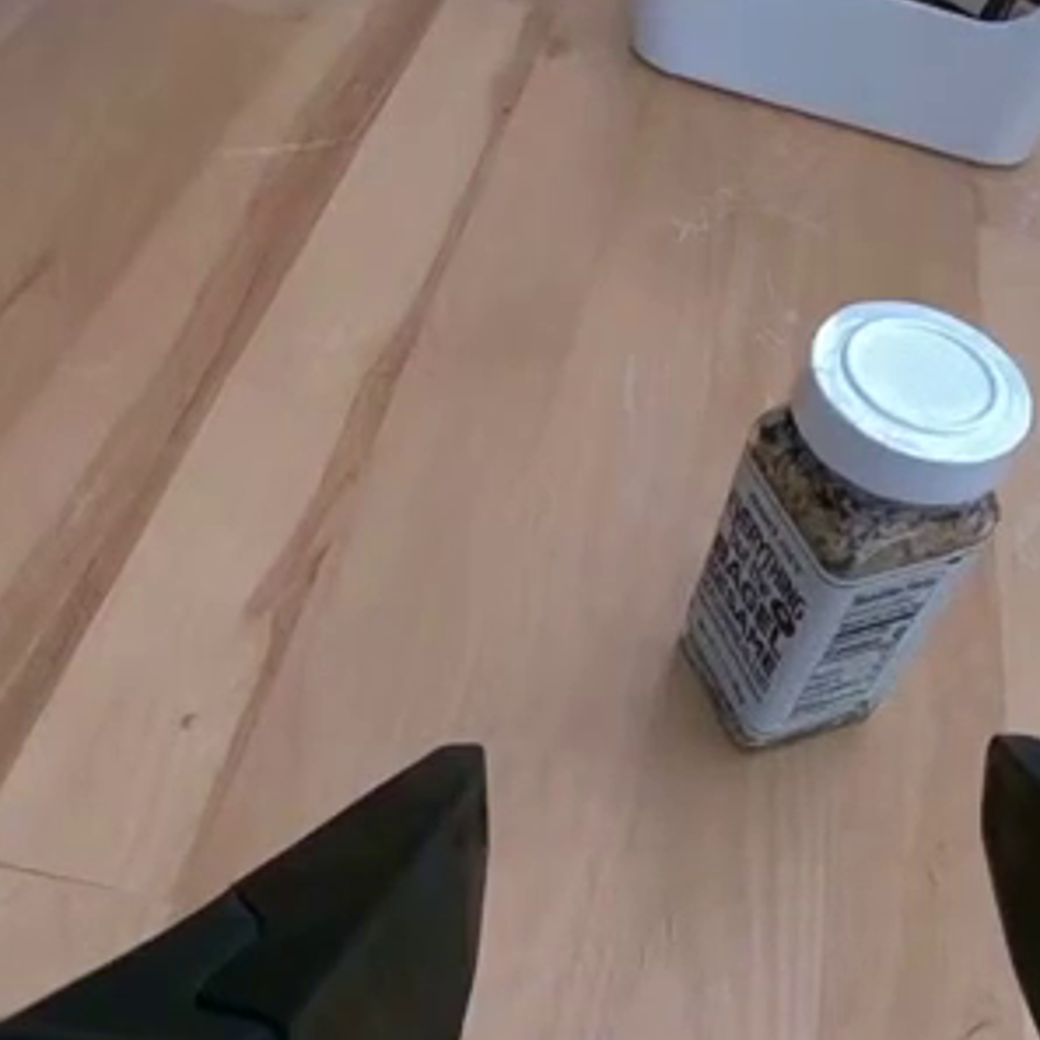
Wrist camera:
The jar @ (863, 505) is roughly 5 centimeters across.
The estimated depth of the jar @ (863, 505) from the camera is 22 centimeters.
